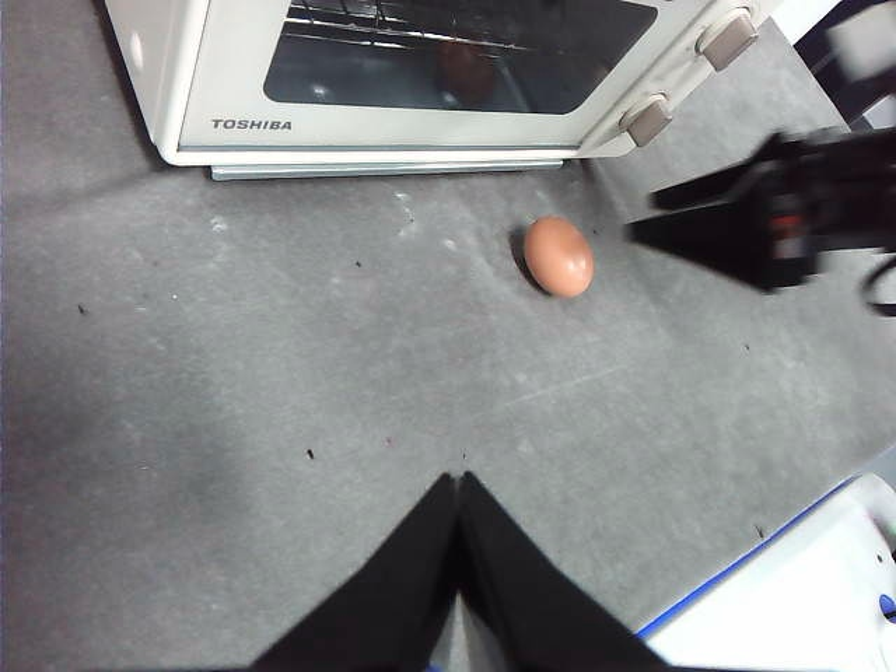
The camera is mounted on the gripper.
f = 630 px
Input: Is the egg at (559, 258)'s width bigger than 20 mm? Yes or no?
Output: Yes.
